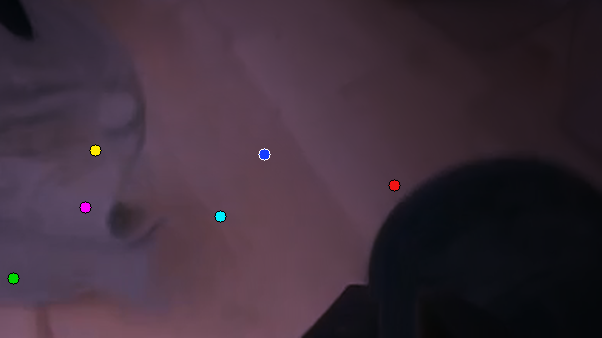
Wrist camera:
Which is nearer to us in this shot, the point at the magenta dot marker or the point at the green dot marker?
The point at the magenta dot marker
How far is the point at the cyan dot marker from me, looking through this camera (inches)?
13.1 inches
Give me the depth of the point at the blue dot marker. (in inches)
14.0 inches
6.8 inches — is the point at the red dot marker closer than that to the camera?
No
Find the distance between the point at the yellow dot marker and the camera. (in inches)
10.5 inches
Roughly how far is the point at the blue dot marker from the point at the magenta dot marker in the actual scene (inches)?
5.3 inches
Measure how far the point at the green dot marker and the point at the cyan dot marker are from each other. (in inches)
4.8 inches
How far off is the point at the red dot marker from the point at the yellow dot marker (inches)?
6.8 inches
